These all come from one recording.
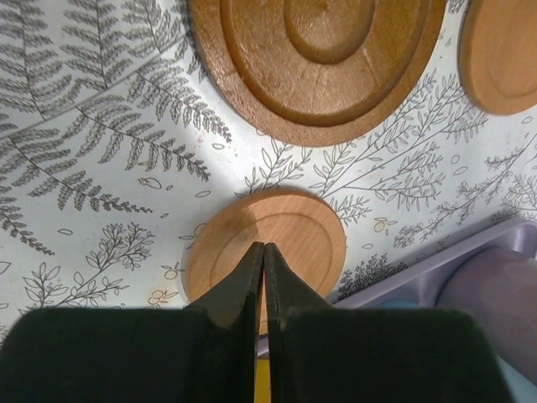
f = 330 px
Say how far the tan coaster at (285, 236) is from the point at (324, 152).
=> 4.6 cm.
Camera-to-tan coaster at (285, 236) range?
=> 16.6 cm.
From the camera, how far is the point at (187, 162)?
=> 13.9 cm.
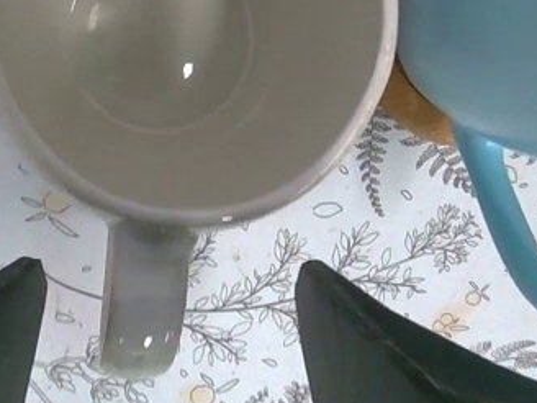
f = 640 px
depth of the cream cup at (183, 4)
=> 17.6 cm.
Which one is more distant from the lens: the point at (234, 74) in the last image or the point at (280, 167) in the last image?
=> The point at (234, 74) in the last image.
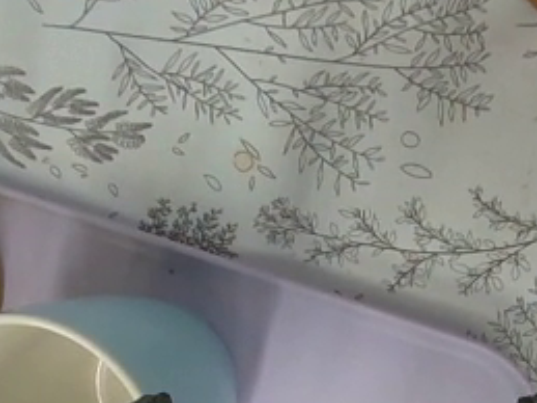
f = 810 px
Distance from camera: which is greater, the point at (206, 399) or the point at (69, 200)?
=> The point at (69, 200).
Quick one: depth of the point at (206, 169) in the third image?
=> 31.2 cm.
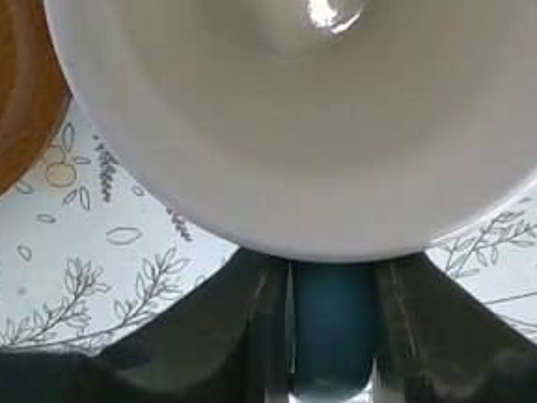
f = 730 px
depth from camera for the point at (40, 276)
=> 23.8 cm.
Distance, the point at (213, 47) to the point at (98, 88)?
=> 3.3 cm.
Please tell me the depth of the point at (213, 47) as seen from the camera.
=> 12.8 cm.
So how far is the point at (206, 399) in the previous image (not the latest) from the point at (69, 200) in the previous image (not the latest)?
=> 11.1 cm.
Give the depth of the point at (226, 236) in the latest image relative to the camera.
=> 10.3 cm.
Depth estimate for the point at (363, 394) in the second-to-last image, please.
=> 29.4 cm.
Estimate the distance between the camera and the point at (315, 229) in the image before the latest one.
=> 30.1 cm.
